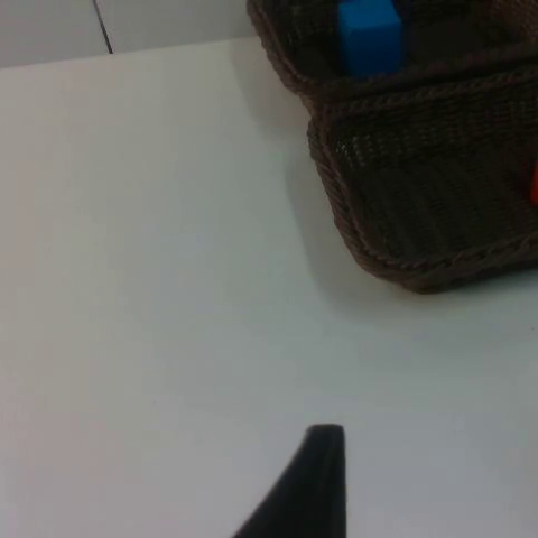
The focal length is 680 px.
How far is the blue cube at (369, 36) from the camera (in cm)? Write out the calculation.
Real size: about 5.4 cm
Endpoints: (342, 38), (401, 35)
Size in pixels = sqrt((401 - 342)^2 + (38 - 35)^2) = 59 px
Distance from the camera = focal length * real size / size in pixels = 680 * 5.4 / 59 = 62.2 cm
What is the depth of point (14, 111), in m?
0.66
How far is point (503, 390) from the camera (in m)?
0.46
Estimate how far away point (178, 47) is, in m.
0.73
